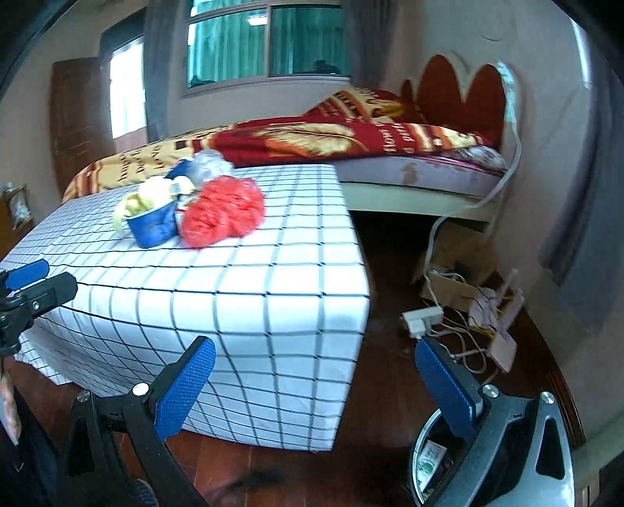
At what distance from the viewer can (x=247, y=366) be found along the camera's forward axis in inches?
9.33

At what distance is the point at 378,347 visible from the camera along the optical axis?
647 mm

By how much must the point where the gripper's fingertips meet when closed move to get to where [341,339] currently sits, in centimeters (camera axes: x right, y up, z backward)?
(2.4, -2.8, -8.1)

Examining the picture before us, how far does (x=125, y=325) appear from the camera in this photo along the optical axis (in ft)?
0.627

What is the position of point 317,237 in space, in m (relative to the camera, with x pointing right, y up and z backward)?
(0.003, 0.034, -0.264)

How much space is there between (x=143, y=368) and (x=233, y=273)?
0.207 metres

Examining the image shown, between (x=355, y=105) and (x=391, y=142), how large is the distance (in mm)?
882

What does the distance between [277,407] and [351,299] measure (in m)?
0.198

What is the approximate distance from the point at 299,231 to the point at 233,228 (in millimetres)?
77

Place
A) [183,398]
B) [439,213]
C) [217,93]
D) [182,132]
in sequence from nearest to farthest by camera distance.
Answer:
[183,398] → [439,213] → [217,93] → [182,132]

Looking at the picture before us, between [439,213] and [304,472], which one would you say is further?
[439,213]

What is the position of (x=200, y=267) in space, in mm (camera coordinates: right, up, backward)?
(-117, 1, -224)

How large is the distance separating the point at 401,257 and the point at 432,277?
28.7cm

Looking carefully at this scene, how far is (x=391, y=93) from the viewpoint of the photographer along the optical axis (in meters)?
1.276

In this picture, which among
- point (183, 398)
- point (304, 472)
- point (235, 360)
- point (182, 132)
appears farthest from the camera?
point (182, 132)

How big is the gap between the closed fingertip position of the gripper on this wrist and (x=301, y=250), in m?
0.128

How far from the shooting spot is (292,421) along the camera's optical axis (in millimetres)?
290

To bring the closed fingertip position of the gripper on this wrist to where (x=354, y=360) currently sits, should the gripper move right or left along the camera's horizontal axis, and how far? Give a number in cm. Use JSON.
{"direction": "right", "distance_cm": 3.9}

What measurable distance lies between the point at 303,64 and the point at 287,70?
16.1 centimetres

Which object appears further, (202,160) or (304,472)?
(304,472)

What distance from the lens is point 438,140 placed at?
2.042 feet

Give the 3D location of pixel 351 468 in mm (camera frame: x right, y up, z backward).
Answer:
(79, -432, -375)

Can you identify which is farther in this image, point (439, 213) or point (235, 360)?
point (439, 213)

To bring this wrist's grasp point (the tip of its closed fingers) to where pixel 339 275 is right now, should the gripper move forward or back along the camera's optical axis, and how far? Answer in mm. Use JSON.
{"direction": "forward", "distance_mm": 80}

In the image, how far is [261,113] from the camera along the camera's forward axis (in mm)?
1712

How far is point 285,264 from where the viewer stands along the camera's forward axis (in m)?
0.223

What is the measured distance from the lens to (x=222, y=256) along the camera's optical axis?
240 millimetres
